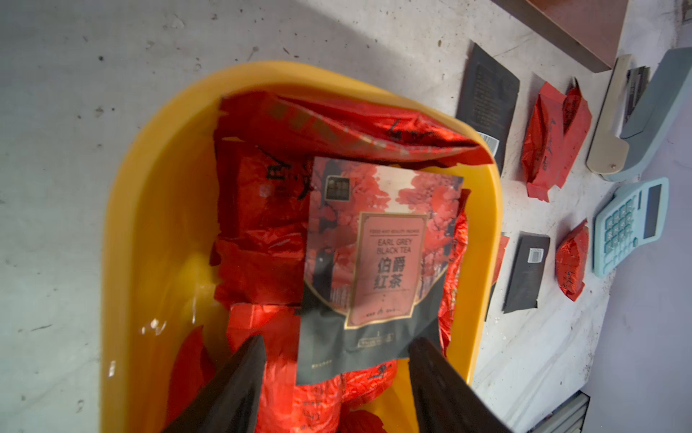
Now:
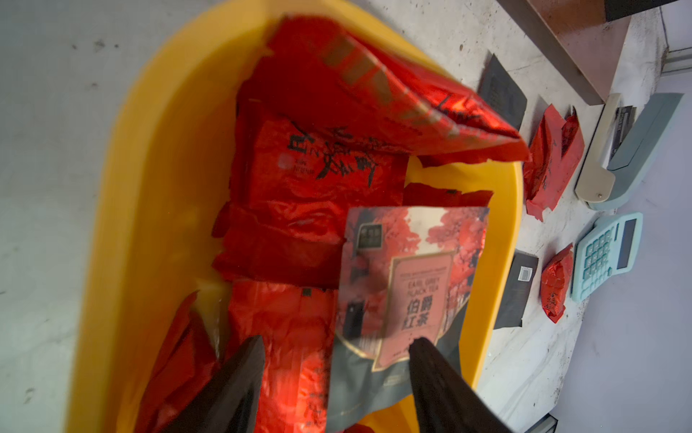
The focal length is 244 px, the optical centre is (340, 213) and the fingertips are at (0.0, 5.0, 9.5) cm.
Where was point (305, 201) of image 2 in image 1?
[282, 224]
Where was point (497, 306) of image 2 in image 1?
[487, 292]
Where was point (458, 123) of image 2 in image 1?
[406, 146]
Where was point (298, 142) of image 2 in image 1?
[276, 170]
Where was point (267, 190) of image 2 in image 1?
[253, 218]
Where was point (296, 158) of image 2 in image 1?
[276, 185]
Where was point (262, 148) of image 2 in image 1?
[243, 182]
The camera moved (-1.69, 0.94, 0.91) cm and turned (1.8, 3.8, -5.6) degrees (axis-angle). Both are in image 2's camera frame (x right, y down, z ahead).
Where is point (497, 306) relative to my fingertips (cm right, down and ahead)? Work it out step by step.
Same point in image 1: (487, 292)
Lens distortion: small
Without the rotation = (487, 292) rotated by (-1.8, -3.8, 5.6) degrees = (459, 310)
Shift in x = 459 - 497 = -38 px
Pixels from centre = 459 - 340 = 119 px
Depth = (focal length * move right - pixels from centre * move ahead) / shift = (244 * (-1.69) - 119 * 0.91) / (-38) = (-412.36 - 108.29) / (-38) = -520.65 / (-38) = 13.7 cm
Right of the camera: about 8.9 cm
Down from the camera: about 4.9 cm
From the fingertips = (right, down, depth) - fingertips = (8.9, 4.9, 13.7) - (0.0, 5.0, 9.5) = (8.9, -0.1, 4.2) cm
Between the fingers? no
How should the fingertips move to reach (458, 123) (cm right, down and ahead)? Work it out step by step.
Same point in image 1: (406, 146)
Lens distortion: small
Without the rotation = (406, 146) rotated by (-1.8, -3.8, 5.6) degrees = (394, 161)
Shift in x = 394 - 458 = -64 px
Pixels from centre = 394 - 340 = 54 px
Depth = (focal length * move right - pixels from centre * move ahead) / shift = (244 * (-1.69) - 54 * 0.91) / (-64) = (-412.36 - 49.14) / (-64) = -461.5 / (-64) = 7.2 cm
Right of the camera: about 3.5 cm
Down from the camera: about -2.5 cm
From the fingertips = (right, down, depth) - fingertips = (3.5, -2.5, 7.2) - (0.0, 5.0, 9.5) = (3.5, -7.5, -2.3) cm
Between the fingers? no
